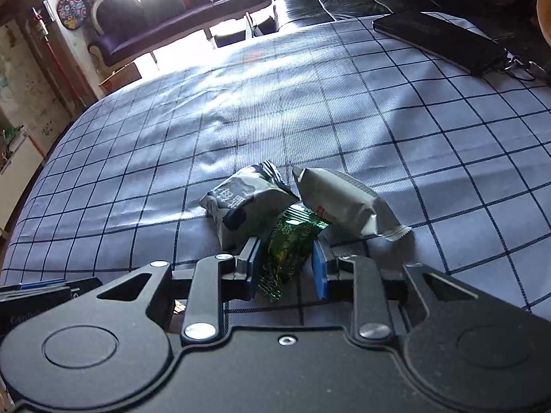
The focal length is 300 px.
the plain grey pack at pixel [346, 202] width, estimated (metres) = 0.025
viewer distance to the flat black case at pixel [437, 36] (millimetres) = 266
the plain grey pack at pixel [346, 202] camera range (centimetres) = 15.0
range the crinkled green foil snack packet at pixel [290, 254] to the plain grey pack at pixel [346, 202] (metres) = 0.041
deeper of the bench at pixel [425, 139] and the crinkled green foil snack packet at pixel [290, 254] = bench
